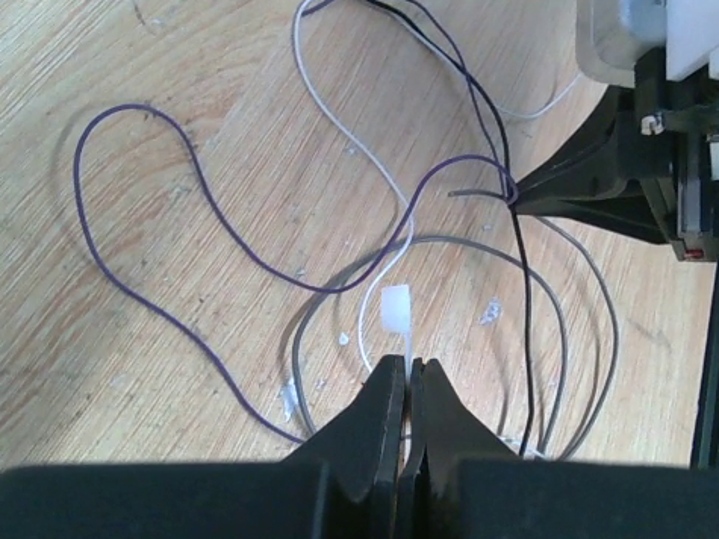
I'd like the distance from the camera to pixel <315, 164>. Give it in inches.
11.0
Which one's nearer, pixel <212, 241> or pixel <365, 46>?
pixel <212, 241>
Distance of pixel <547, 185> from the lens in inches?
10.6
